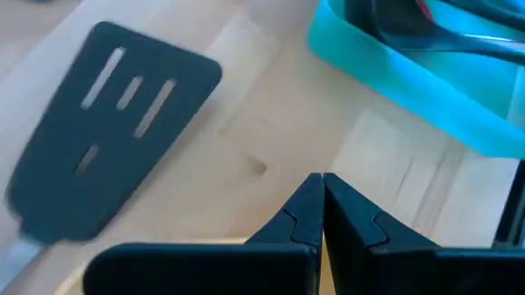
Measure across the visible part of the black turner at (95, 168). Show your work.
Real size ~ 7.2 cm
Edge pixels: (38, 125), (130, 194)
Size in the image = sqrt((130 - 38)**2 + (194 - 125)**2) = 115 px
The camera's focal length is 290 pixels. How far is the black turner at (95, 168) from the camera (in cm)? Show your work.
Depth = focal length * real size / size in the image = 290 * 7.2 / 115 = 18.2 cm
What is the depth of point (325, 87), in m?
0.271
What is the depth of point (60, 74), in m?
0.213
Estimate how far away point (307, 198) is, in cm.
8.2
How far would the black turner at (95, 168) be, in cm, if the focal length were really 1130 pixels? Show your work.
Depth = focal length * real size / size in the image = 1130 * 7.2 / 115 = 70.7 cm
